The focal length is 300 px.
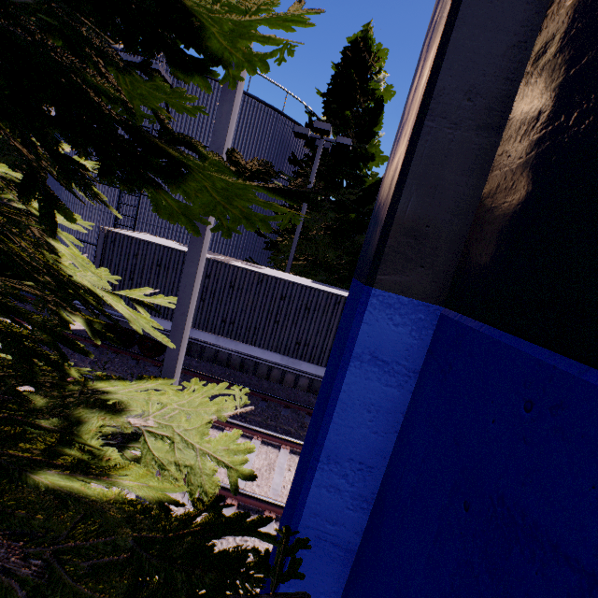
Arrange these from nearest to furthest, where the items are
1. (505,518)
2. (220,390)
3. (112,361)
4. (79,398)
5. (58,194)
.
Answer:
(505,518)
(79,398)
(220,390)
(112,361)
(58,194)

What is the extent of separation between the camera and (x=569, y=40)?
4.42 feet

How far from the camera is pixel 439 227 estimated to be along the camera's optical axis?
1.83m

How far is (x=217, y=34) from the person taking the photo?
7.50 feet

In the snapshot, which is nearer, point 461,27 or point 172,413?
point 461,27

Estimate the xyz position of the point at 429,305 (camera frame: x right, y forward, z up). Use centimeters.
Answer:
(83, 190, -4)

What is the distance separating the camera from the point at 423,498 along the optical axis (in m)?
1.48

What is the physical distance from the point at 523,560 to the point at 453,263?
1421 millimetres

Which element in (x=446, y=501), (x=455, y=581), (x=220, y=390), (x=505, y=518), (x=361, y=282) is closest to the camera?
(x=505, y=518)

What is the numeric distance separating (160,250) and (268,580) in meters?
9.09

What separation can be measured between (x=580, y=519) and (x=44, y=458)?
2432mm

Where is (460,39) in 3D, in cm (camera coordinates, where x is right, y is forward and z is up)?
(91, 169, 147)

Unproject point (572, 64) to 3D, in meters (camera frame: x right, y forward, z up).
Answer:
(1.17, 1.28, 1.01)

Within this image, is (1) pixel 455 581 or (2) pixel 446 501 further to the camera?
(2) pixel 446 501

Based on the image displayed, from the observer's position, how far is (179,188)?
7.69ft

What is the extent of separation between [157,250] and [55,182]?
1195 centimetres

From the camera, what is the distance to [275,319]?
9.55m

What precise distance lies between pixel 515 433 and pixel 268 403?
9.51 meters

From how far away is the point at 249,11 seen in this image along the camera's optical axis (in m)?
1.79

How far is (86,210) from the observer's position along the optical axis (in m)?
15.3

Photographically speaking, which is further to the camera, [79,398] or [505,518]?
[79,398]

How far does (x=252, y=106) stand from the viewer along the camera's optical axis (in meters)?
15.2

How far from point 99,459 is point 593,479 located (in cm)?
286
